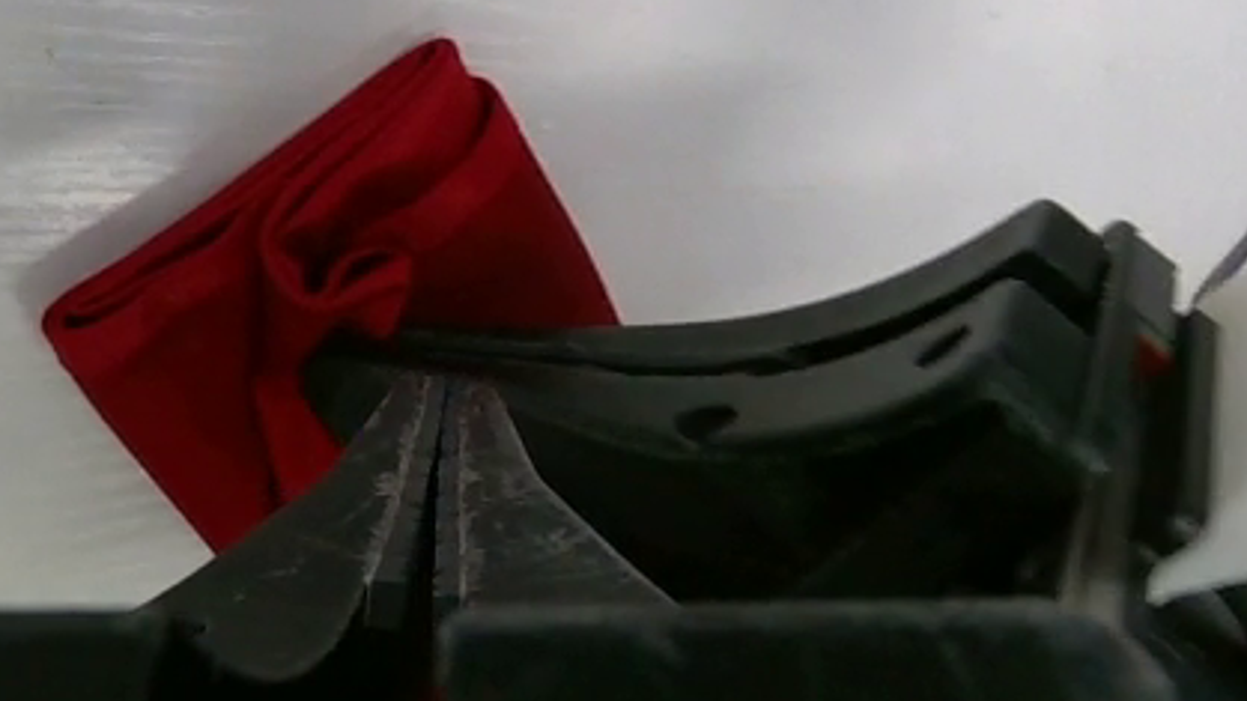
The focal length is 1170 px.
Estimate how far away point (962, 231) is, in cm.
31.8
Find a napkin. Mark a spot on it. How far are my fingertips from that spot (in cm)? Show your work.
Where the fingertips would meet: pixel (445, 400), depth ≈ 14.9 cm
Napkin: pixel (171, 365), depth ≈ 19.0 cm
Forward = object depth - fingertip depth = 19.0 - 14.9 = 4.1 cm
Right of the fingertips ≈ -4.6 cm
Down from the fingertips ≈ -0.1 cm
Distance = sqrt(forward^2 + right^2 + down^2) = sqrt(4.1^2 + (-4.6)^2 + (-0.1)^2) = 6.2 cm
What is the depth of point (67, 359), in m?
0.18
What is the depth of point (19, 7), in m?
0.16
